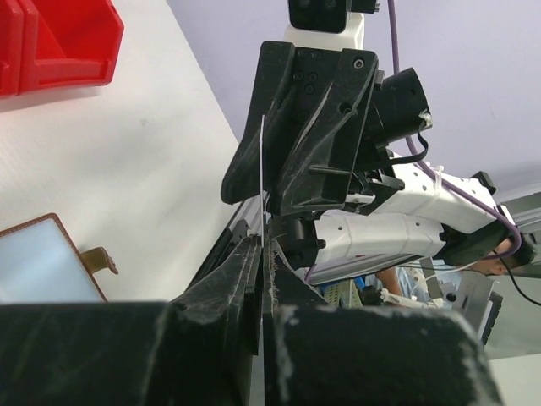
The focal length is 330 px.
Q1. How far does the camera sit from point 152,195?
A1. about 415 mm

Q2. how much behind point 47,205 is point 117,96
A2. about 129 mm

Q3. When you look at this picture and think about how far things are from the camera, which would you say is nearer, point 103,312 or point 126,265?
A3. point 103,312

Q4. If I'm looking through this camera, how far away is point 188,338?
A4. about 42 mm

Q5. Tell me the distance between the camera and point 133,122.
A5. about 429 mm

Q6. Distance between point 117,96 and point 188,338 please
A6. about 445 mm

Q7. How far apart are point 152,195 and point 126,265 in real space, point to point?
A7. about 103 mm

